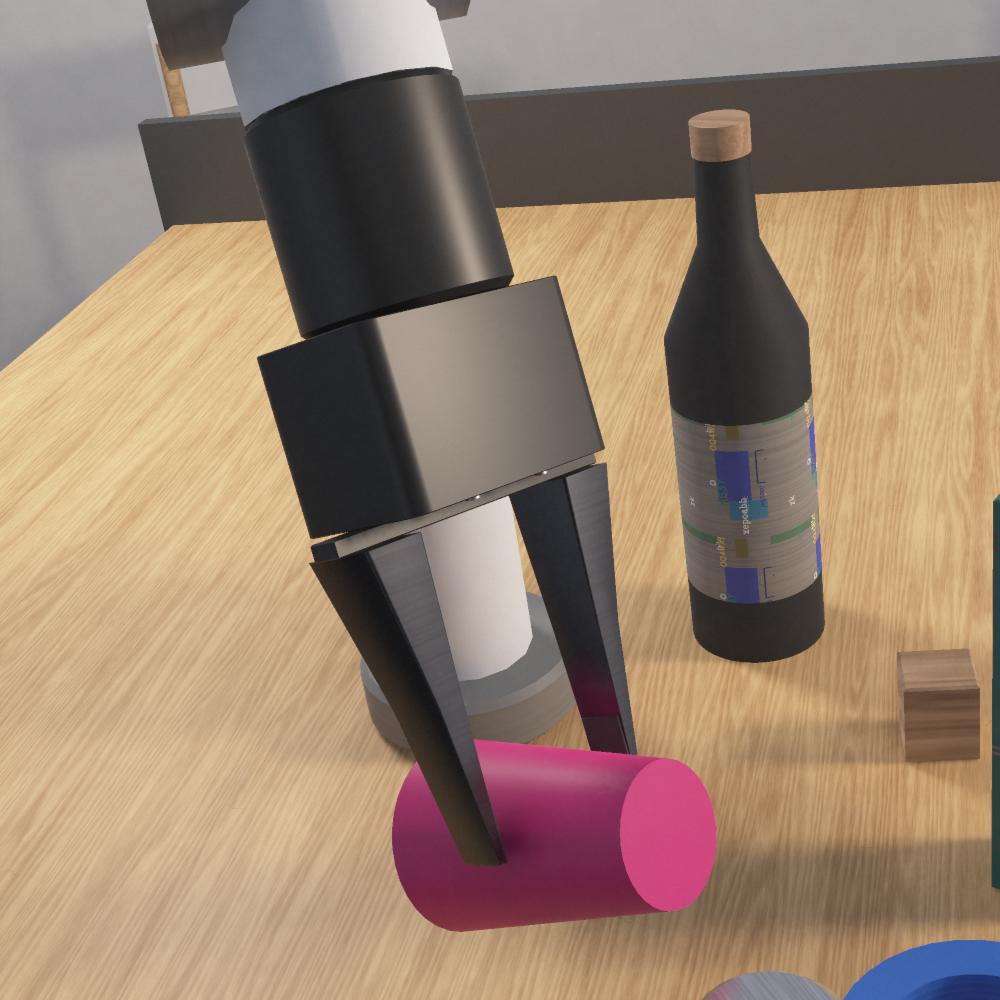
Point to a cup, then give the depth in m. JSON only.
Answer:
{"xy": [560, 840], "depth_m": 0.523}

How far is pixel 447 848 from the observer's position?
0.55 meters

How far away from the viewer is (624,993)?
0.71 meters

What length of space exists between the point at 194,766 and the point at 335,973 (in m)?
0.20

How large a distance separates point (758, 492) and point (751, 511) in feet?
0.04

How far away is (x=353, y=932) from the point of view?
765mm

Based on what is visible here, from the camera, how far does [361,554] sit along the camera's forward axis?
0.50 meters

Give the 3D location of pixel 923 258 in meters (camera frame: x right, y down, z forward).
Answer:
(0.365, -0.208, 1.390)

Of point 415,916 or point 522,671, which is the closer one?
point 415,916

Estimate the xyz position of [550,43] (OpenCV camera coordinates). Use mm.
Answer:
(102, -923, 3265)

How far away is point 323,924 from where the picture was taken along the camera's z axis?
773mm

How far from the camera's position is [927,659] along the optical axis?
0.81 metres

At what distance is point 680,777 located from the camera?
0.53 meters

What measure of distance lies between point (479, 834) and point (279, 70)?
9.95 inches

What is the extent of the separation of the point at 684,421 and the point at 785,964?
0.29 meters

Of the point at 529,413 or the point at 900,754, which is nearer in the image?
the point at 529,413

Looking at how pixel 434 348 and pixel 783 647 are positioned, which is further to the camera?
pixel 783 647

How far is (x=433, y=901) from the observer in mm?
565
